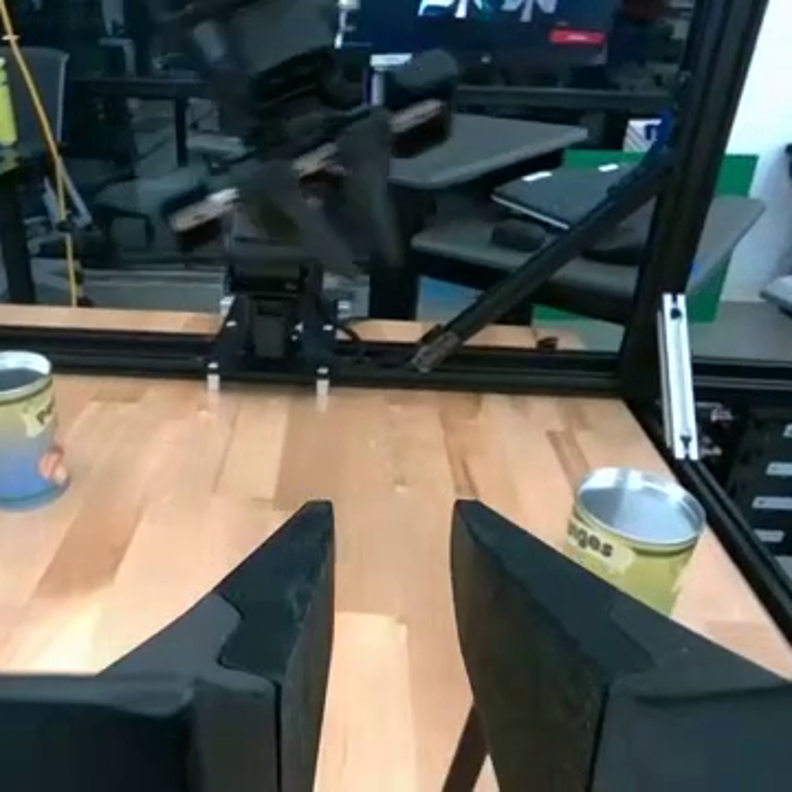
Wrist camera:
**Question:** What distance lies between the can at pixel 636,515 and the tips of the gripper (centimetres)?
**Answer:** About 31.5 cm from the can at pixel 636,515.

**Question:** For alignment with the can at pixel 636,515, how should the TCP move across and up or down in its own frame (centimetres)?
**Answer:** You'd move 15.7 cm right and 13.1 cm down.

